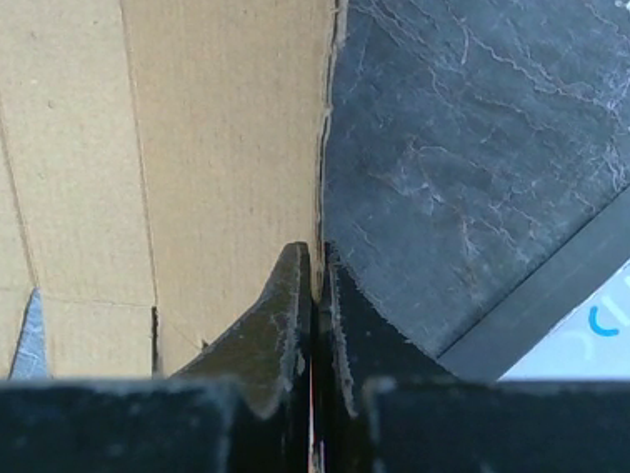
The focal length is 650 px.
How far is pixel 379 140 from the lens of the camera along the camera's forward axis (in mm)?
247

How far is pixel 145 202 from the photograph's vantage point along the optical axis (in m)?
0.22

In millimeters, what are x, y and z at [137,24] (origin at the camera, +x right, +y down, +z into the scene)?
(-55, -65, 196)

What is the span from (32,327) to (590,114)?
230 millimetres

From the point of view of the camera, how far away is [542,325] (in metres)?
0.24

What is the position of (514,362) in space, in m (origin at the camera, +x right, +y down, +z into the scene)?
(0.072, 0.045, 0.240)

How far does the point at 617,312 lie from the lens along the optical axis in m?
0.23

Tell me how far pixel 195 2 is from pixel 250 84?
0.03 metres

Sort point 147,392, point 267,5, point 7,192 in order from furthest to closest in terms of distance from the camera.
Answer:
1. point 7,192
2. point 267,5
3. point 147,392

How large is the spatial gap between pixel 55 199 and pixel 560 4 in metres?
0.20

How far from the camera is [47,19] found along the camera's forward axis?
197 millimetres

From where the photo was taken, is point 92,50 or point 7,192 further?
point 7,192

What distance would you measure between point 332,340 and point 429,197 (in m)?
0.17

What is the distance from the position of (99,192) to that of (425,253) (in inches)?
5.01

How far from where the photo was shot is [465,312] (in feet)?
0.90

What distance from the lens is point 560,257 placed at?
0.26 meters

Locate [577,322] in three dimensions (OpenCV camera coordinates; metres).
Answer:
(0.094, 0.030, 0.235)

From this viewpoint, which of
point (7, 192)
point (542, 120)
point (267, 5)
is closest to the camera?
point (267, 5)

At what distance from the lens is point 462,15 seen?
0.765 ft

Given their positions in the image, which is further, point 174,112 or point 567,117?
point 567,117

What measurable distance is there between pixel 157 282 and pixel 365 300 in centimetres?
14.2

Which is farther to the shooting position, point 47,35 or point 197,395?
point 47,35

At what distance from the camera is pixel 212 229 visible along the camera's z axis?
0.22 m
